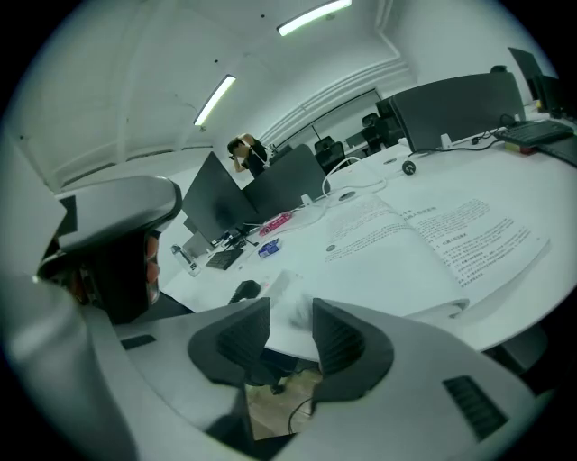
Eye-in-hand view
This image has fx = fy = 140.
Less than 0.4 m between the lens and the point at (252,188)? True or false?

false

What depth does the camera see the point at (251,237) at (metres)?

0.769 m

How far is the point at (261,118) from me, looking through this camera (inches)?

102.5 in

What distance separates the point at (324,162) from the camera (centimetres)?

211.3 cm

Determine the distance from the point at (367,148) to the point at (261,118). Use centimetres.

242.8 cm

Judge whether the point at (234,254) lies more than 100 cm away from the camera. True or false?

false

